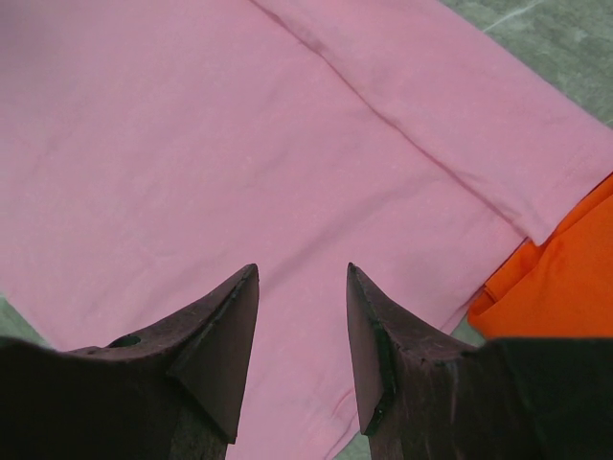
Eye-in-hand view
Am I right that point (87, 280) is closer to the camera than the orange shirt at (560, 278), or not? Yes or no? no
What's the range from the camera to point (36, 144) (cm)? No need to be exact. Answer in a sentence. The distance between the lens and point (36, 144) is 31 cm.
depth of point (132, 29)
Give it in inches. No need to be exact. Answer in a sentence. Along the camera's viewing axis, point (132, 29) is 12 in out.
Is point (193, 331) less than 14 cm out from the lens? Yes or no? yes
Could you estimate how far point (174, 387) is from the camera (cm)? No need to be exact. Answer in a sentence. The range from the camera to point (174, 387) is 6 cm.
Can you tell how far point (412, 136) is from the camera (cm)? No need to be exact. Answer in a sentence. In camera coordinates, point (412, 136) has a depth of 26 cm.
